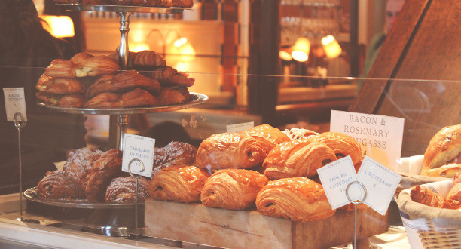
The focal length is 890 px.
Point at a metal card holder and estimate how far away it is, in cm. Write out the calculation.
Pixel: (136, 189)
Edges: (135, 158), (136, 238)
Size in the image = sqrt((136 - 135)**2 + (238 - 158)**2) = 80 px
Real size ~ 15.9 cm
Distance = focal length * real size / size in the image = 890 * 15.9 / 80 = 176.9 cm
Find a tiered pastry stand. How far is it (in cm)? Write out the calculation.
Pixel: (112, 212)
Edges: (94, 230), (135, 6)
Size in the image = sqrt((135 - 94)**2 + (230 - 6)**2) = 228 px
Real size ~ 46.6 cm
Distance = focal length * real size / size in the image = 890 * 46.6 / 228 = 181.9 cm
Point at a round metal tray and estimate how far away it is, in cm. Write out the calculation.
Pixel: (132, 111)
Edges: (38, 105), (207, 99)
Size in the image = sqrt((207 - 38)**2 + (105 - 99)**2) = 169 px
Real size ~ 34.2 cm
Distance = focal length * real size / size in the image = 890 * 34.2 / 169 = 180.1 cm
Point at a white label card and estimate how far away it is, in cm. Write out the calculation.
Pixel: (372, 134)
Edges: (331, 112), (401, 150)
Size in the image = sqrt((401 - 331)**2 + (150 - 112)**2) = 80 px
Real size ~ 13.8 cm
Distance = focal length * real size / size in the image = 890 * 13.8 / 80 = 153.5 cm
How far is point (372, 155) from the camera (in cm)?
154.5
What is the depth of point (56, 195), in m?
1.891
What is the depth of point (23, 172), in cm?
200.4
